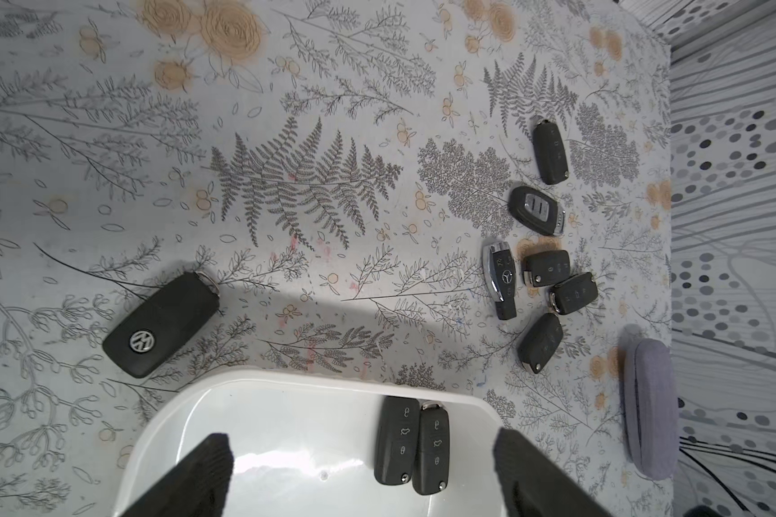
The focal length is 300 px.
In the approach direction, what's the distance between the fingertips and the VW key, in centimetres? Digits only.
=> 9.1
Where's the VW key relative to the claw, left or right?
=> left
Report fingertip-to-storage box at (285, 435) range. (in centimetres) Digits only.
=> 15.3
